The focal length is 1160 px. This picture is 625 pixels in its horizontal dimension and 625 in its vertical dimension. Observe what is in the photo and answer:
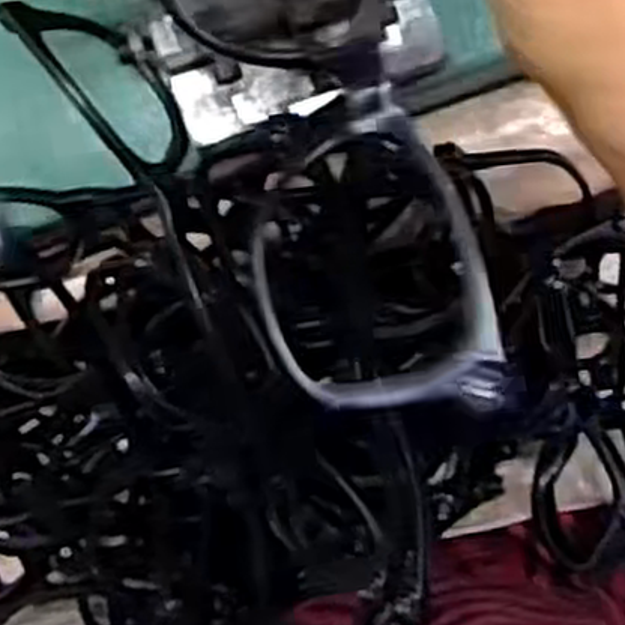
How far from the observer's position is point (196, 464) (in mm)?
383

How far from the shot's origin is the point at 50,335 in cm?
40.7

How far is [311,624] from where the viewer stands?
397 millimetres

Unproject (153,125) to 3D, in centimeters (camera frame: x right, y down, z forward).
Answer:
(-5.1, -6.0, 37.3)

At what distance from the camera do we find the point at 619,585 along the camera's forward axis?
471 mm

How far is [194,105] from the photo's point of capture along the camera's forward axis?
35.3 centimetres

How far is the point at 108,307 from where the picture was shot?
14.68 inches

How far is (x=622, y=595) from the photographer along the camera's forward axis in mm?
468

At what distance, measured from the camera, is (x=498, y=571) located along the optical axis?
452 millimetres

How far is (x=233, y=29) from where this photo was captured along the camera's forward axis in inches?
13.05
